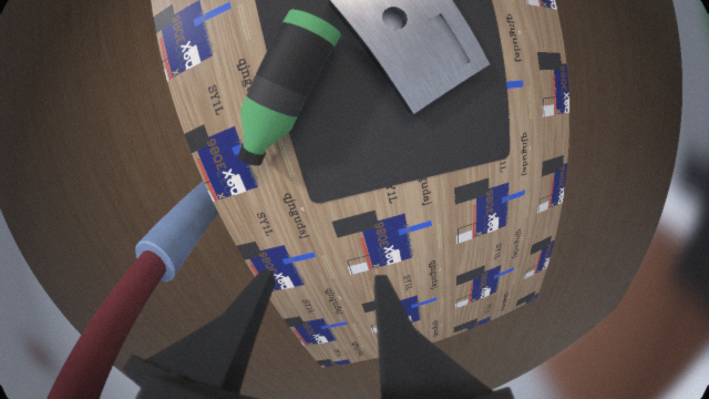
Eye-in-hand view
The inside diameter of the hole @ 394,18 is 0.028 m.
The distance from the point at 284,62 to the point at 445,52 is 0.178 m.
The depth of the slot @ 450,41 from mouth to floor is 0.006 m.
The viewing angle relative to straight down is 26°.
